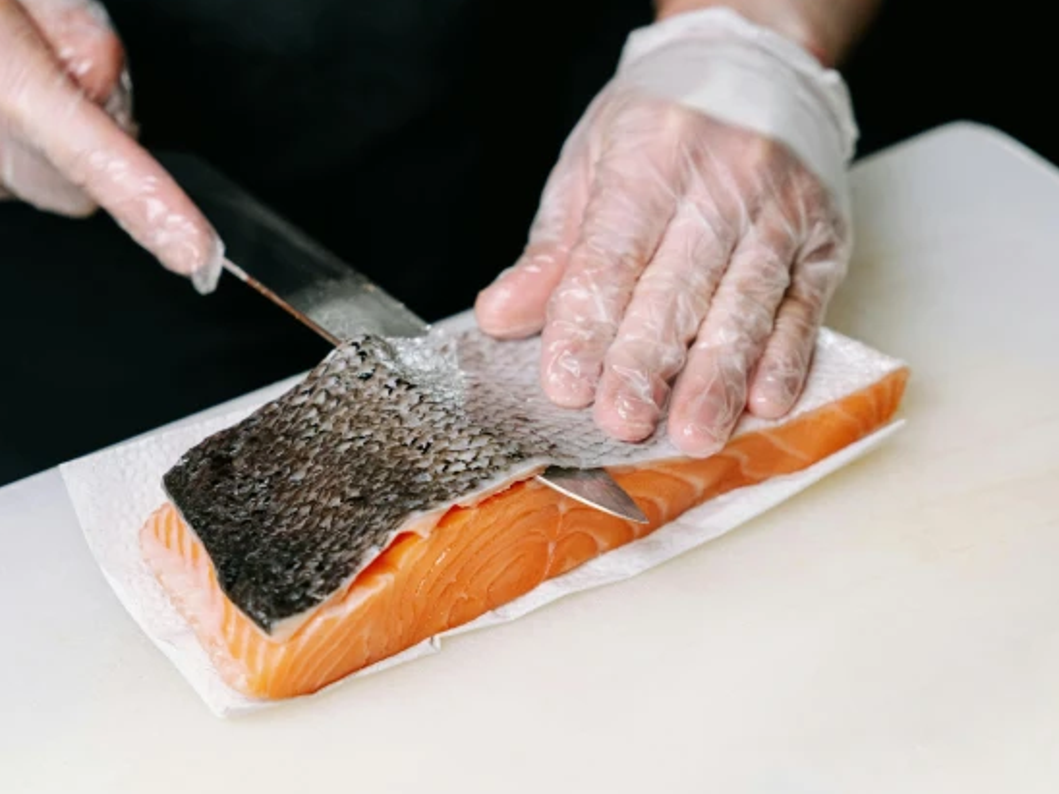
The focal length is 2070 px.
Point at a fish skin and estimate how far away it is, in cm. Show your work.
Location: (385, 460)
Edges: (188, 524), (843, 339)
Size in the image = sqrt((843 - 188)^2 + (524 - 339)^2) = 681 px
Actual size ≈ 22.2 cm
Distance from the camera = focal length * actual size / size in the image = 2070 * 22.2 / 681 = 67.5 cm
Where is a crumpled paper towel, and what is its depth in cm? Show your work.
Location: (153, 453)
Edges: (95, 557), (901, 424)
Size in the image = sqrt((901 - 95)^2 + (557 - 424)^2) = 817 px
Actual size ≈ 28.3 cm
Distance from the camera = focal length * actual size / size in the image = 2070 * 28.3 / 817 = 71.7 cm
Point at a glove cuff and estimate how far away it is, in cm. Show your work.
Location: (748, 85)
Edges: (638, 29), (857, 141)
Size in the image = sqrt((857 - 638)^2 + (141 - 29)^2) = 246 px
Actual size ≈ 9.5 cm
Distance from the camera = focal length * actual size / size in the image = 2070 * 9.5 / 246 = 79.9 cm
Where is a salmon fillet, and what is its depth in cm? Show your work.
Location: (476, 553)
Edges: (203, 640), (893, 414)
Size in the image = sqrt((893 - 203)^2 + (640 - 414)^2) = 726 px
Actual size ≈ 23.7 cm
Distance from the camera = focal length * actual size / size in the image = 2070 * 23.7 / 726 = 67.6 cm
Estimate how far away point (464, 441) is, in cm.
67.0
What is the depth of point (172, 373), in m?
0.909
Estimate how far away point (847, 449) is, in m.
0.734
